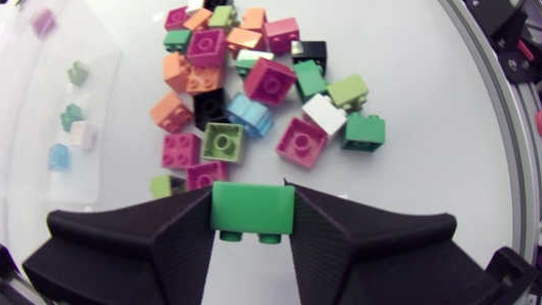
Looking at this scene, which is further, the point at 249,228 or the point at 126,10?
the point at 126,10

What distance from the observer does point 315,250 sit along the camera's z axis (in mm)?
65

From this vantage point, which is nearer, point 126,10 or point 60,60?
point 60,60

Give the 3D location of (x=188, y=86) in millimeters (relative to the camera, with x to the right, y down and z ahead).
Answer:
(-81, -64, 211)

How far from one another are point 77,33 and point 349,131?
304mm

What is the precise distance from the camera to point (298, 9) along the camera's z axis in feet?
0.79

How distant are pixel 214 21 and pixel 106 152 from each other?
0.20 meters

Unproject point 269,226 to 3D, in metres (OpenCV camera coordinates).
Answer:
(0.000, 0.030, 0.090)

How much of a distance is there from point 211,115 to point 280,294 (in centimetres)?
16.9

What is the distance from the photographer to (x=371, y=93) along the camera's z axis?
0.20 m

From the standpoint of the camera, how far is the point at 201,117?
0.667 ft

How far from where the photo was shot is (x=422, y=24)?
8.35 inches

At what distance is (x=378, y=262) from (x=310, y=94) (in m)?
0.15

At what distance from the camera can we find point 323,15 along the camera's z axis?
232 mm

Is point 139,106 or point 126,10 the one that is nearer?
point 139,106

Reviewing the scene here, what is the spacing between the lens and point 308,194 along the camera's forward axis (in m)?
0.08

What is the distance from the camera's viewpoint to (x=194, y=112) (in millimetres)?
198

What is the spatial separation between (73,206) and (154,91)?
19.8 cm

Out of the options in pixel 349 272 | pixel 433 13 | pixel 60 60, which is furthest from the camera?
pixel 433 13

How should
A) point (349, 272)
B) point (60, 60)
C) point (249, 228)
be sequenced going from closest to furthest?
point (349, 272)
point (249, 228)
point (60, 60)

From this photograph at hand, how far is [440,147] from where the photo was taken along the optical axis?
18.1 cm

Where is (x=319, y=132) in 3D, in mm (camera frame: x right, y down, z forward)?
(39, -15, 181)

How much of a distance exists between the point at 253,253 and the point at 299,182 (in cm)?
7.3
